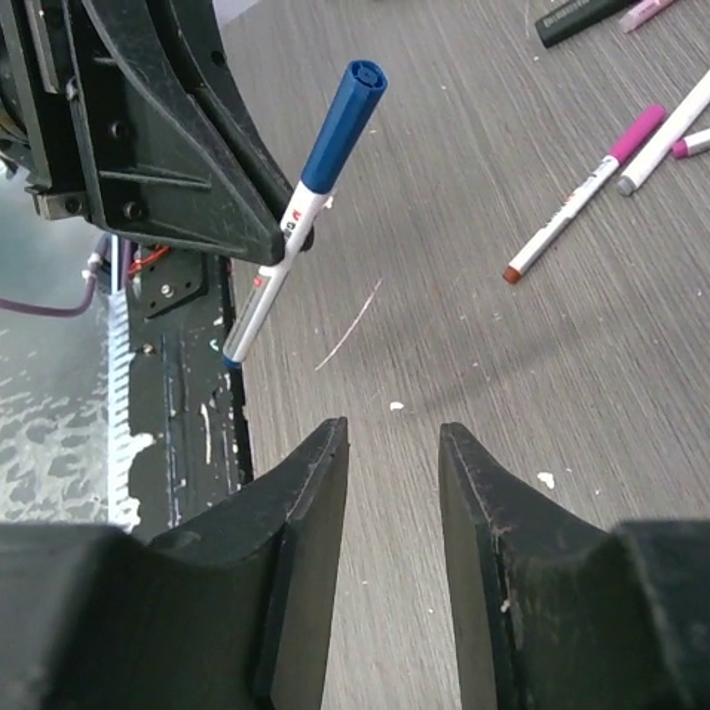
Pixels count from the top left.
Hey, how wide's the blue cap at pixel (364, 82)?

It measures about 1.1 centimetres.

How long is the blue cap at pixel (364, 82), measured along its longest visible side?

Probably 4.2 centimetres.

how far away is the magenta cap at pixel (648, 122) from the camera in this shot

Roughly 35.7 centimetres.

